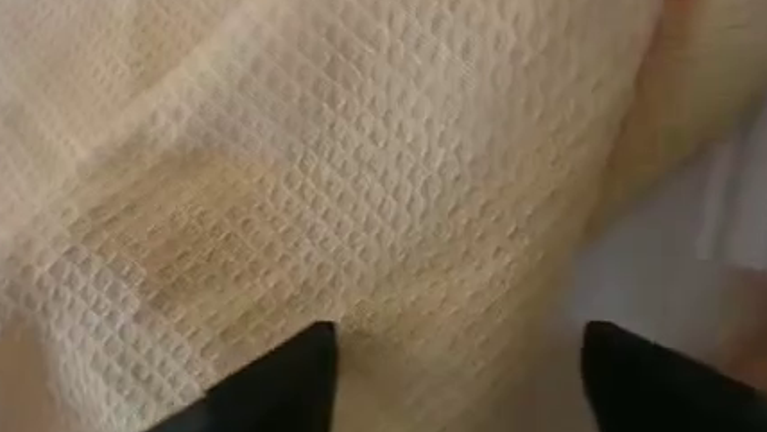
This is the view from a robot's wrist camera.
Camera distance of the cloth at (301, 138) in centimetres? The camera is 13.4 centimeters from the cloth at (301, 138).
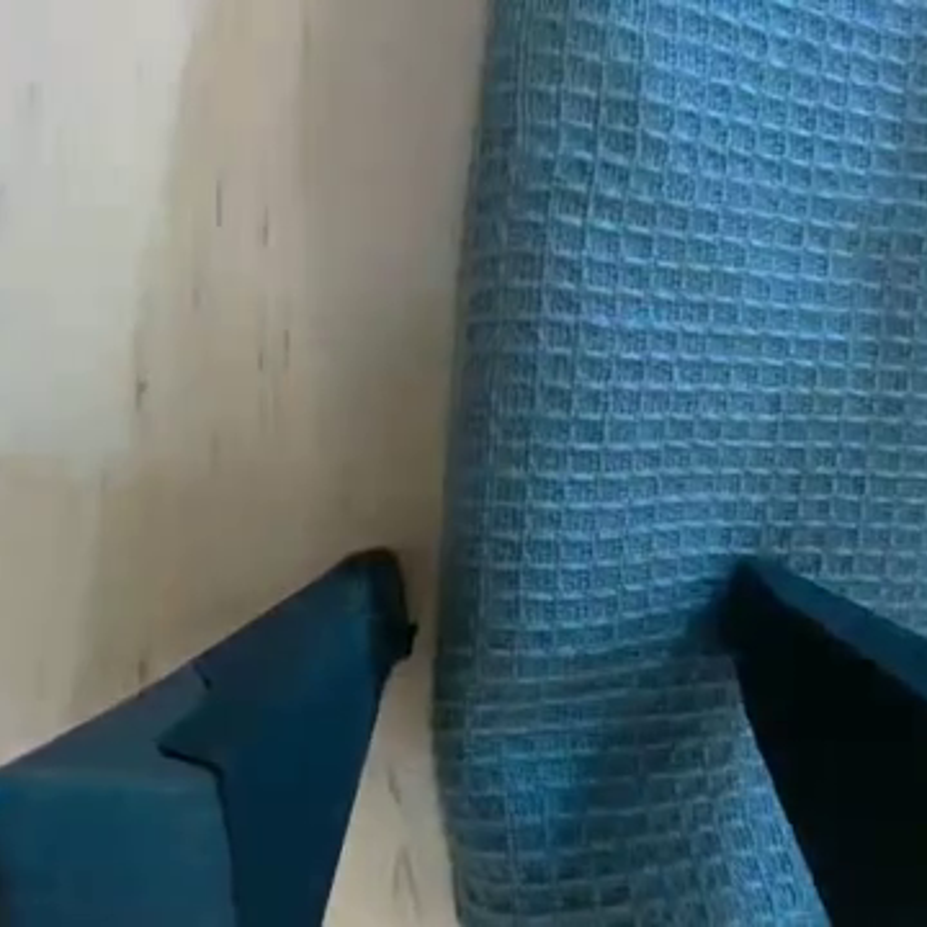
Camera distance of the grey waffle-weave towel at (897, 325) in centimetres? The camera is 10.6 centimeters from the grey waffle-weave towel at (897, 325).
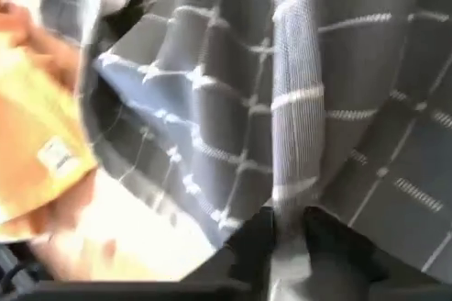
Camera distance of the cloth at (30, 159) in centimetres? The camera is 26.0 centimeters from the cloth at (30, 159).
